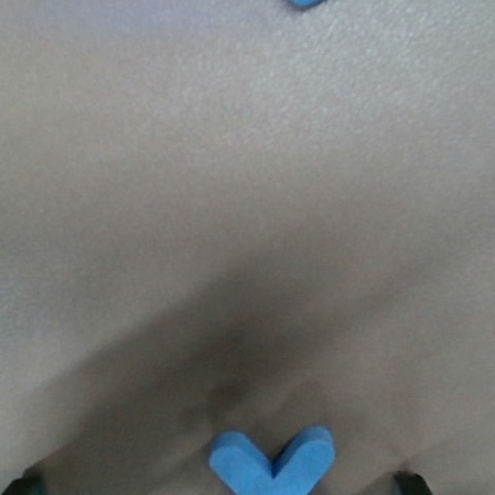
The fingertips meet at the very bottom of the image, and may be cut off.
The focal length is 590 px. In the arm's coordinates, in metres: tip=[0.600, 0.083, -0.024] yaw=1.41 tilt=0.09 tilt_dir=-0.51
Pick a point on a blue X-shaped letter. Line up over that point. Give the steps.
Blue X-shaped letter: at (274, 489)
Spot straight below the gripper: (220, 485)
Error right in the image ≈ 0.015 m
Error up in the image ≈ 0.014 m
Image right, in the arm's axes = (cos(yaw), sin(yaw)) = (cos(1.41), sin(1.41)) = (0.160, 0.987)
Image up, in the arm's axes = (-sin(yaw), cos(yaw)) = (-0.987, 0.160)
Move = error right × image right + error up × image up = 0.015 × (0.160, 0.987) + 0.014 × (-0.987, 0.160) = (-0.011, 0.017) m
Goal = tip + move = (0.600, 0.083) + (-0.011, 0.017) = (0.589, 0.100) m
Length of the move = √((-0.011)² + 0.017²) = 0.02025 m
Lined up before the move (within 0.02 m)? 0.02025 ≥ 0.02, so no
